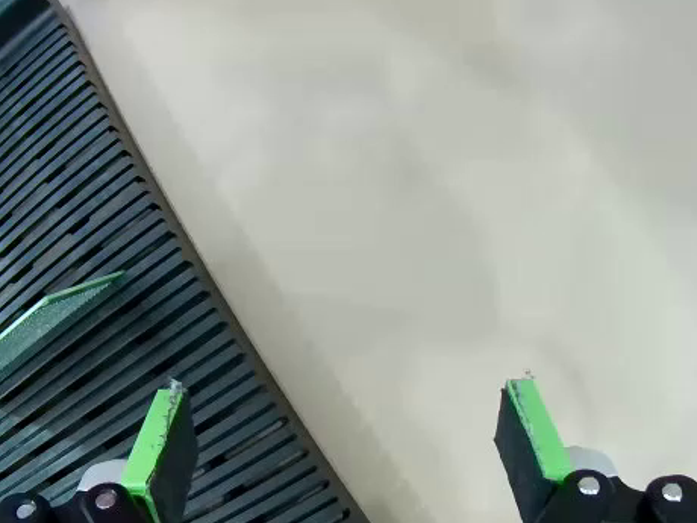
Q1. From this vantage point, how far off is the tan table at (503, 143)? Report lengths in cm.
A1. 25.0 centimeters

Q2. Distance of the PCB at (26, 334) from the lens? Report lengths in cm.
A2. 22.6 centimeters

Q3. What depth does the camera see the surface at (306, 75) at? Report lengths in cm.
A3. 26.4 centimeters

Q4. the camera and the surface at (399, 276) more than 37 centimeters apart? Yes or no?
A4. no

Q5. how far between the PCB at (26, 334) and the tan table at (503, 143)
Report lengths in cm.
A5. 24.4 centimeters

